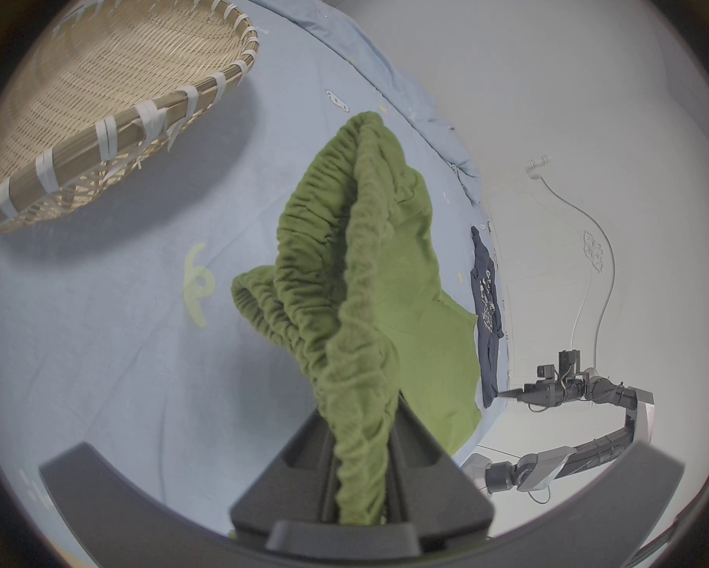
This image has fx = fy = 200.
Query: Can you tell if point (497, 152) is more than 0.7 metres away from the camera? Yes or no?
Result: Yes.
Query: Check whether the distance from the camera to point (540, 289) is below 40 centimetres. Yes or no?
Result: No.
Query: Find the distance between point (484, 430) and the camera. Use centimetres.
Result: 46.0 centimetres from the camera.
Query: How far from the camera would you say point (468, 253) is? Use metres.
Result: It's about 0.575 metres away.
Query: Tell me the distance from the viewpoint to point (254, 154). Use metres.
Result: 0.153 metres, roughly.
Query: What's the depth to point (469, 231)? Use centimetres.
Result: Looks like 65.4 centimetres.
